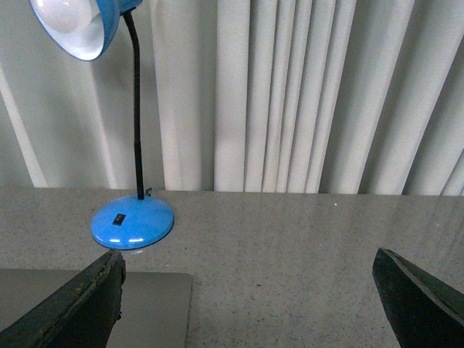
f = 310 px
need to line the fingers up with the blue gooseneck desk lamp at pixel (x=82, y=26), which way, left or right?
left
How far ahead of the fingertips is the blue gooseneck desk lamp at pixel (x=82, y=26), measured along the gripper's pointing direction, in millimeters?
320
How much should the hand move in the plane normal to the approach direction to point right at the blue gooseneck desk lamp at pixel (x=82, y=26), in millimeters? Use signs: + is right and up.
-164, 56
